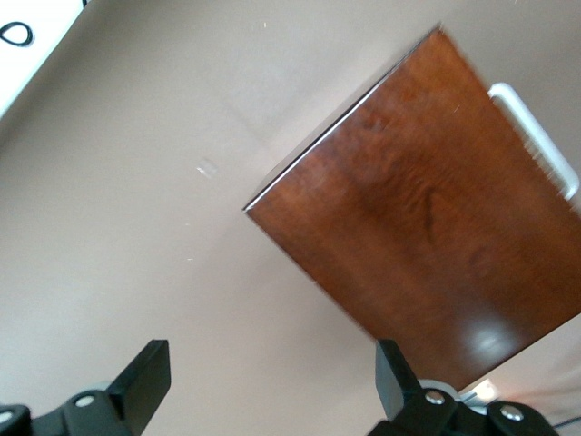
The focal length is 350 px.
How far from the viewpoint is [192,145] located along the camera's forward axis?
22.16 inches

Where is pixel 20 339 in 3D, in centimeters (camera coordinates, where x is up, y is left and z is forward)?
(-23.0, 53.6, 68.5)

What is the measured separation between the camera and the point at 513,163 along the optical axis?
345 mm

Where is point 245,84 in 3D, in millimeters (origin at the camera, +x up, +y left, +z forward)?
(208, 73, 533)

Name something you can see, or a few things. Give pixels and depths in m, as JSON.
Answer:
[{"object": "box", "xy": [428, 246], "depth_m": 0.373}]

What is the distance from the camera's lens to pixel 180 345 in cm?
67.2

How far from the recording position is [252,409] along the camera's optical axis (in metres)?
0.707

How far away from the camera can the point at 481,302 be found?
390 mm

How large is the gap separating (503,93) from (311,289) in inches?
16.02

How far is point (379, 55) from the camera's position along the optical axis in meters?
0.512

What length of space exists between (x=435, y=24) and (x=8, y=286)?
851mm

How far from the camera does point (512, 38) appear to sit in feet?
1.632

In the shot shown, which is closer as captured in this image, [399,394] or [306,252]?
[399,394]

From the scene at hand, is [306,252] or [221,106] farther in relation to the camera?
[221,106]

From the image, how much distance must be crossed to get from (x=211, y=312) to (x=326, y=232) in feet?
1.200

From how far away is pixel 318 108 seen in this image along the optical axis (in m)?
0.538

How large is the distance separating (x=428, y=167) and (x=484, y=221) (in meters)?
0.084

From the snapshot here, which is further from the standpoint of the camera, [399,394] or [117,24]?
[117,24]
